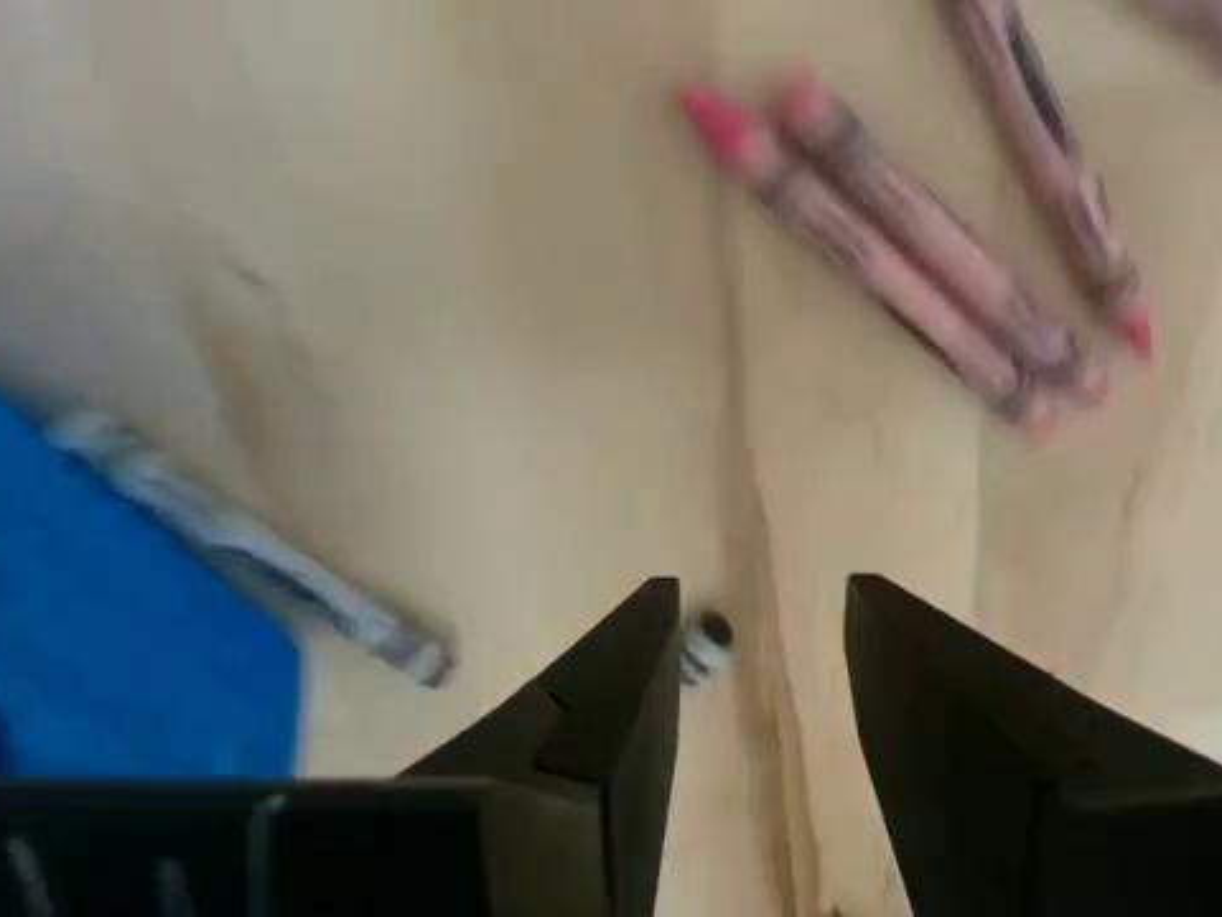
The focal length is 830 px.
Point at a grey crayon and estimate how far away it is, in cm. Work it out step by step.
Pixel: (255, 548)
Edge pixels: (57, 420), (442, 679)
Span in pixels = √((442 - 57)² + (679 - 420)²) = 464 px
Physical span ≈ 8.2 cm
Depth = focal length × physical span / span in pixels = 830 × 8.2 / 464 = 14.7 cm
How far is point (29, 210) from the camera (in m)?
0.13
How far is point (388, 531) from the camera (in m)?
0.16
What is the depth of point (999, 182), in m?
0.14
